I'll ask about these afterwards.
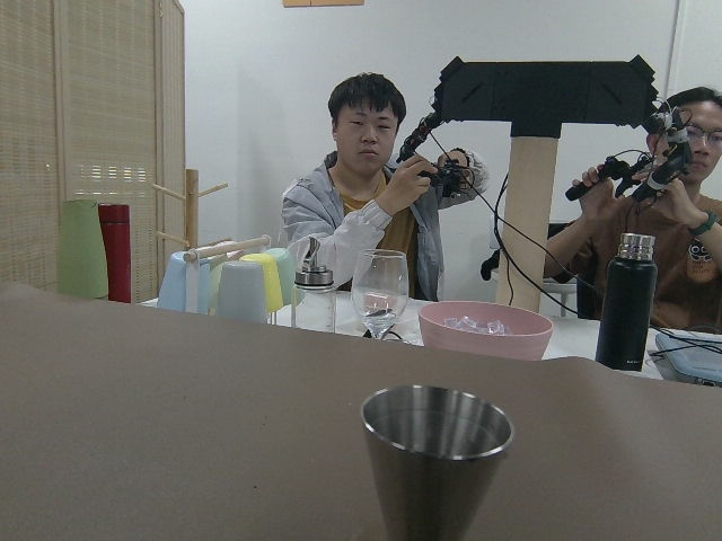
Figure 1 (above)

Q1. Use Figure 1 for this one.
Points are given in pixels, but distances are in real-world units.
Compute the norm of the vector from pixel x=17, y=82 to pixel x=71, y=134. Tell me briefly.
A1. Estimated: 0.22 meters.

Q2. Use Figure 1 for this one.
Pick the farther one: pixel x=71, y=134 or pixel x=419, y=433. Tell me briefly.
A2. Pixel x=71, y=134.

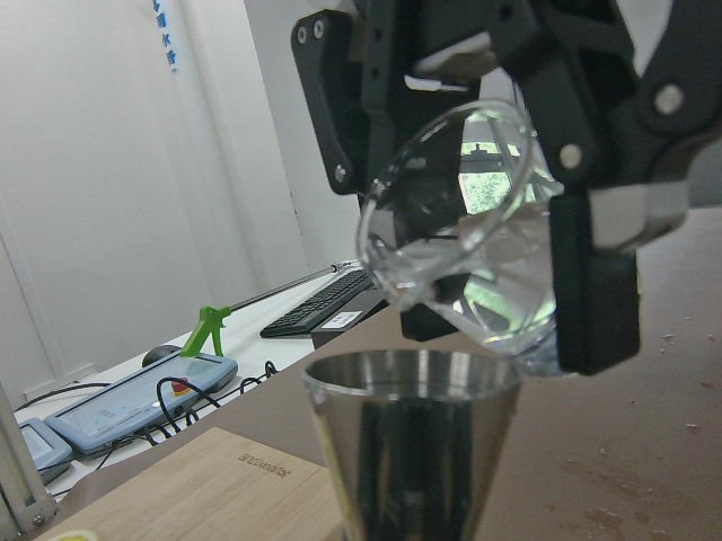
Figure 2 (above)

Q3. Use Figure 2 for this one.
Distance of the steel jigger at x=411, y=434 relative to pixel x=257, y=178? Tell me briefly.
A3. About 2.46 meters apart.

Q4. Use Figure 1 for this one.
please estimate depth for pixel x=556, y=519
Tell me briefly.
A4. About 0.30 meters from the camera.

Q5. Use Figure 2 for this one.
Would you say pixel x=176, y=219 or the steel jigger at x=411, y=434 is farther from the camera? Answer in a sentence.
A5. Pixel x=176, y=219 is more distant.

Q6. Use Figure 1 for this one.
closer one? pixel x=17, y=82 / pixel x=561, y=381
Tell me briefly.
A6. Pixel x=561, y=381, it seems.

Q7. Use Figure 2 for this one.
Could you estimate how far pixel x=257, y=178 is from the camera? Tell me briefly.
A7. 2.47 meters, roughly.

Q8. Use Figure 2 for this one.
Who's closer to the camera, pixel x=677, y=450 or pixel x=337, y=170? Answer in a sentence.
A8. Pixel x=337, y=170 is nearer.

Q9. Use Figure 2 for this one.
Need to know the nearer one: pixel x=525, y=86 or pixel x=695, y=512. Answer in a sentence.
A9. Pixel x=525, y=86 is closest.

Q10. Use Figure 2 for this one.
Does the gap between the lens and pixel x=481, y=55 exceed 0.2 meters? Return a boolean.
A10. false

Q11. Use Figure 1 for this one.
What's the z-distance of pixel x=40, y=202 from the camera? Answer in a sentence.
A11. The depth is 1.45 meters.

